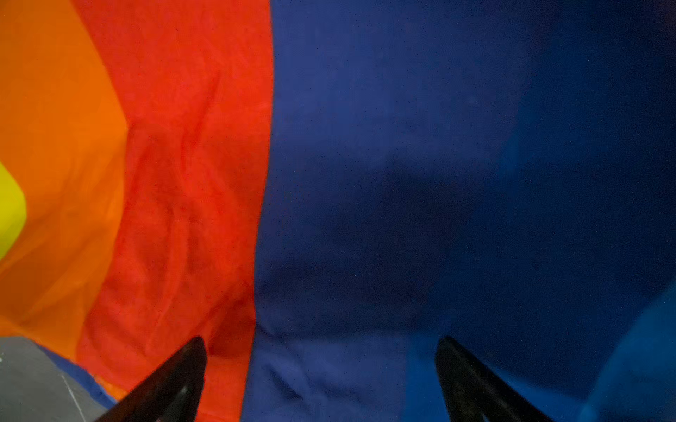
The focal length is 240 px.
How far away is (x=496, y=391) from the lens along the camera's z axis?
0.065m

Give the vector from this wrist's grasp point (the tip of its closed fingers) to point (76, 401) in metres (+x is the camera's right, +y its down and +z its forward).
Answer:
(-0.205, 0.097, 0.101)

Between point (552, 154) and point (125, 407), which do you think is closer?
point (125, 407)

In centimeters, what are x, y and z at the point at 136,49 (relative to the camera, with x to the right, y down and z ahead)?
(-6.9, -5.5, 8.6)

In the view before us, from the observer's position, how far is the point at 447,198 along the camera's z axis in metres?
0.095

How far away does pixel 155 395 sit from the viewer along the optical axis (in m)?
0.065

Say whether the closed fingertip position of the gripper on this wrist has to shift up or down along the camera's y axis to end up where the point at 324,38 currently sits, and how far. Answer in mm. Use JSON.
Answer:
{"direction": "up", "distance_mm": 103}

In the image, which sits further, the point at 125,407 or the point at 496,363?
the point at 496,363

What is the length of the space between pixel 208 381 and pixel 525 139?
189 millimetres

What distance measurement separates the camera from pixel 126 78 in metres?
0.088

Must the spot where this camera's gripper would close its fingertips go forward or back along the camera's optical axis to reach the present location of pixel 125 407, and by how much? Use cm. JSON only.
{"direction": "back", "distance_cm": 3.4}

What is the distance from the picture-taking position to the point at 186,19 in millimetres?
80

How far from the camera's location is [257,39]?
78mm

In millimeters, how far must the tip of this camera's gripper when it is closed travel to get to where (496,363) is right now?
73

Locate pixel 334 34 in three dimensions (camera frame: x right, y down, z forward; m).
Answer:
(0.003, -0.054, 0.077)

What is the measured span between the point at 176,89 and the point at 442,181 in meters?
0.104

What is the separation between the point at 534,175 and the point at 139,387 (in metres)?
0.144

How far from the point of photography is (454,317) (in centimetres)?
10.2

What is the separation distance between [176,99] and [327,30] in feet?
0.191

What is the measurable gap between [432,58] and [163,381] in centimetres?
12.9

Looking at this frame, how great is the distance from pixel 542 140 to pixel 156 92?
0.141 m

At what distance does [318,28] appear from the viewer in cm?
7.6

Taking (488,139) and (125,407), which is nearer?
(125,407)

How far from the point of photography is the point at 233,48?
0.079 metres

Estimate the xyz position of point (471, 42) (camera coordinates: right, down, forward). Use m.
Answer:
(0.051, -0.056, 0.083)
